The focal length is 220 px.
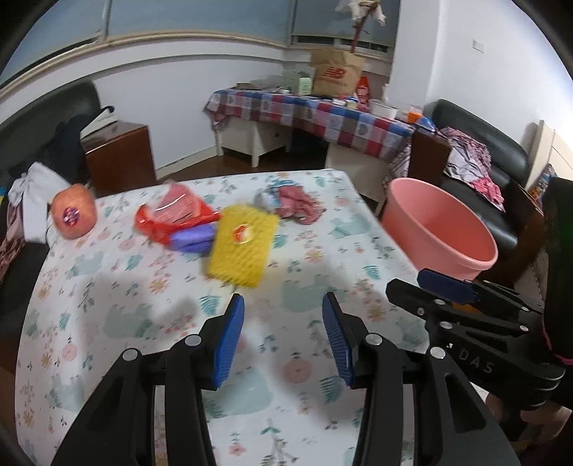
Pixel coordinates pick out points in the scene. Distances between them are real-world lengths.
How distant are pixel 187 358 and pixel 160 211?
0.229 metres

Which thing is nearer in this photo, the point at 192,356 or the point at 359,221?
the point at 192,356

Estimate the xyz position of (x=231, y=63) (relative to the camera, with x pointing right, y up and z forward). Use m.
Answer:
(-0.388, 1.316, 1.180)

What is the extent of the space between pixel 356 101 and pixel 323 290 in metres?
1.279

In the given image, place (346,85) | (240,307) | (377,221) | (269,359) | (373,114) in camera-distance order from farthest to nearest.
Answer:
1. (346,85)
2. (373,114)
3. (377,221)
4. (269,359)
5. (240,307)

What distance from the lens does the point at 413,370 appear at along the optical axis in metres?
0.063

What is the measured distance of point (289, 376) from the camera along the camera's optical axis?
0.150 metres

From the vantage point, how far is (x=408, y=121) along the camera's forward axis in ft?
3.411

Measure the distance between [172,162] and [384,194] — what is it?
1352mm

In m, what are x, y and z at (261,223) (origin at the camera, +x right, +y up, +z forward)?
(-0.023, 0.020, 0.222)

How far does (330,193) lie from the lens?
345 millimetres

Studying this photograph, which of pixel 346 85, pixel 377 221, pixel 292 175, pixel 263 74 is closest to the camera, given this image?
pixel 377 221

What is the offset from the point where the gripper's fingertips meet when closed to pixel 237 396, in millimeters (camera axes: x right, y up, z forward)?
(-35, -79, 2)

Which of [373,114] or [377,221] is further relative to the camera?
[373,114]

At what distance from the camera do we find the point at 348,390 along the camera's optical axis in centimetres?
14.1

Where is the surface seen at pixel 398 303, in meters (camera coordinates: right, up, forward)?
(0.082, -0.044, 0.142)

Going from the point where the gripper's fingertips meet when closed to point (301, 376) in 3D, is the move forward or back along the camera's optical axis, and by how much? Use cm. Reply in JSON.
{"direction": "forward", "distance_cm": 2.0}

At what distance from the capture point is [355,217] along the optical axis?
30.5 cm

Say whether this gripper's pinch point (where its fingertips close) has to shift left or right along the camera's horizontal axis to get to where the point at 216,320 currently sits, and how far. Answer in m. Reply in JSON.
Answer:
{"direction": "left", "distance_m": 0.031}

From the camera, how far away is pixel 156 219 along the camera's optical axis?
8.89 inches

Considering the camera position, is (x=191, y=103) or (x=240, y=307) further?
(x=191, y=103)

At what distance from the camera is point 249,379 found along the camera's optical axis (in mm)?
145

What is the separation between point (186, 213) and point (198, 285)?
0.101 m

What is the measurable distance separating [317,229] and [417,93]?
4.967 ft

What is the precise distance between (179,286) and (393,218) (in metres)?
0.281

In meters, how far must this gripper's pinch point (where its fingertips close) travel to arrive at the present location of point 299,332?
0.066

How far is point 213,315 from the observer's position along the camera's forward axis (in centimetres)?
18.2
